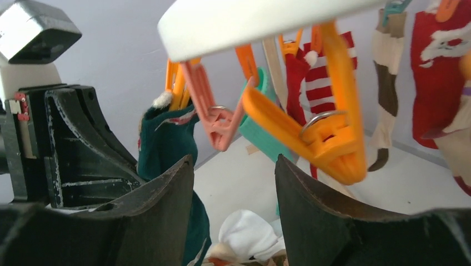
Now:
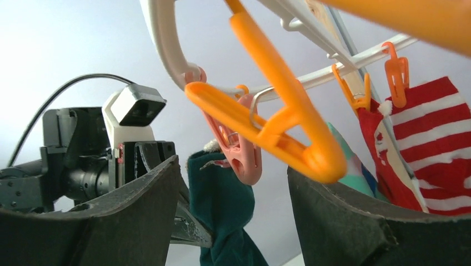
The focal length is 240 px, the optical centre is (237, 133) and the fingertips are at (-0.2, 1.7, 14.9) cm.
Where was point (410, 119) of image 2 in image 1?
[319, 66]
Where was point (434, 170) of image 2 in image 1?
[324, 107]
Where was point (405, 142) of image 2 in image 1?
[311, 84]
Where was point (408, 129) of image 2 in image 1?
[315, 74]
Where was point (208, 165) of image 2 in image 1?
[162, 124]
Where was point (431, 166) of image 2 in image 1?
[323, 104]
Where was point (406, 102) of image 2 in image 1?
[321, 50]
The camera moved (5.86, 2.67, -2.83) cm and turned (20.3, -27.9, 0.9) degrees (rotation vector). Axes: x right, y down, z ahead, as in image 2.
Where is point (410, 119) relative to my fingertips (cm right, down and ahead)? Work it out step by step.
Match in image 1: (319, 66)
Lens distortion: small
With the camera's turn undone = (319, 66) rotated by (-20.3, 27.9, -0.9) degrees = (483, 144)
Disparity in x = 483 - 410 = 73 px
Pixels from centre = 483 - 237 = 246 px
Depth = (focal length * move right - pixels from centre * move ahead) / disparity = (240 * 5.86 - 246 * (-2.83)) / 73 = (1406.4 - (-696.18)) / 73 = 2102.58 / 73 = 28.8 cm
Right of the camera: about 20.9 cm
Down from the camera: about -1.6 cm
From the fingertips = (right, down, depth) - fingertips = (20.9, -1.6, 28.8) - (-0.2, 1.7, 14.9) = (21.1, -3.3, 13.9) cm
Would the fingertips close on that exact spot? no
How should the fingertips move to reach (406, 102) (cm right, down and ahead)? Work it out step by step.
Match in image 1: (321, 50)
Lens distortion: small
With the camera's turn undone = (321, 50) rotated by (-20.3, 27.9, -0.9) degrees = (481, 124)
Disparity in x = 481 - 406 = 75 px
Pixels from centre = 481 - 237 = 244 px
Depth = (focal length * move right - pixels from centre * move ahead) / disparity = (240 * 5.86 - 244 * (-2.83)) / 75 = (1406.4 - (-690.52)) / 75 = 2096.92 / 75 = 28.0 cm
Right of the camera: about 19.9 cm
Down from the camera: about -3.7 cm
From the fingertips = (right, down, depth) - fingertips = (19.9, -3.7, 28.0) - (-0.2, 1.7, 14.9) = (20.1, -5.4, 13.1) cm
Would the fingertips close on that exact spot? no
